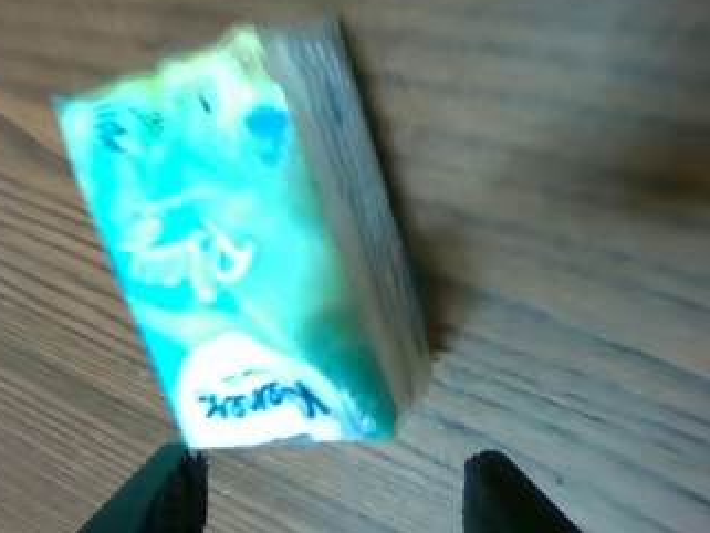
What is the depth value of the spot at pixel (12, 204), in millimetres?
183
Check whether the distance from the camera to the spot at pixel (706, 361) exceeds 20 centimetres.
No
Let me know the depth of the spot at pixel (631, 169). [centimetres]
11.9
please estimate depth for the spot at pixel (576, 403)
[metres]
0.138
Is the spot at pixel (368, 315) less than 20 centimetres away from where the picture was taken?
Yes
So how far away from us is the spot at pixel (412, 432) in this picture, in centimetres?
15.6
